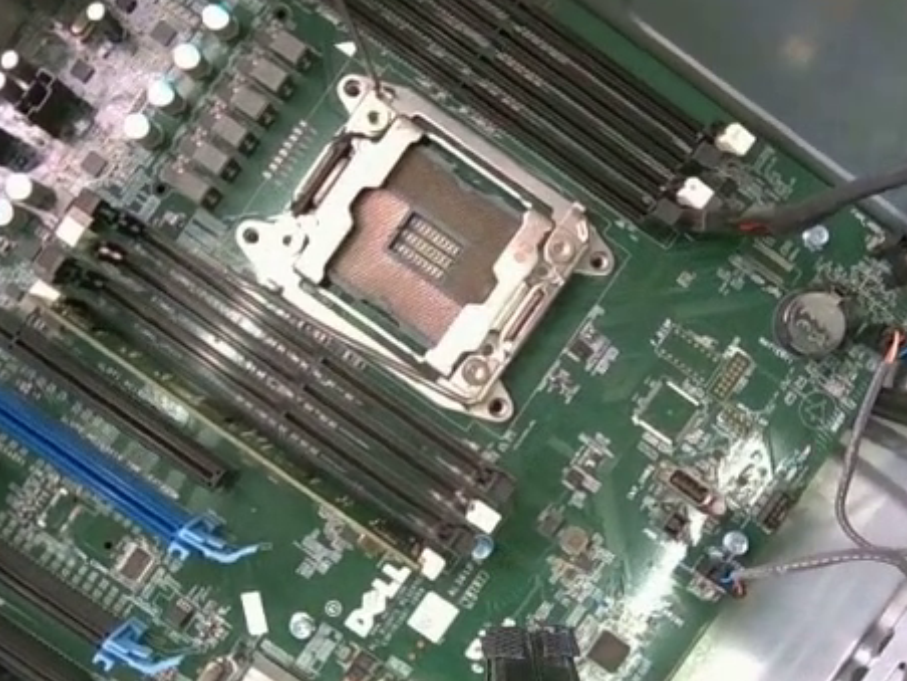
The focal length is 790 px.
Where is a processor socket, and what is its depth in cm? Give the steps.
Position in the image: (418, 242)
Opposite edges: (312, 169), (536, 325)
Size in the image = √((536 − 312)² + (325 − 169)²) = 273 px
True size ≈ 8.4 cm
Distance from the camera = focal length × true size ÷ size in the image = 790 × 8.4 ÷ 273 = 24.3 cm
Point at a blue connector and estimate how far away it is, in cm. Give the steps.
Position in the image: (119, 649)
Opposite edges: (109, 636), (156, 674)
Size in the image = √((156 − 109)² + (674 − 636)²) = 60 px
True size ≈ 1.9 cm
Distance from the camera = focal length × true size ÷ size in the image = 790 × 1.9 ÷ 60 = 25.0 cm
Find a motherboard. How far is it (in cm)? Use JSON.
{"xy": [306, 348], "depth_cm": 24.8}
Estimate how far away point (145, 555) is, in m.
0.251
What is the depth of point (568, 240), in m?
0.244
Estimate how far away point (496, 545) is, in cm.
25.4
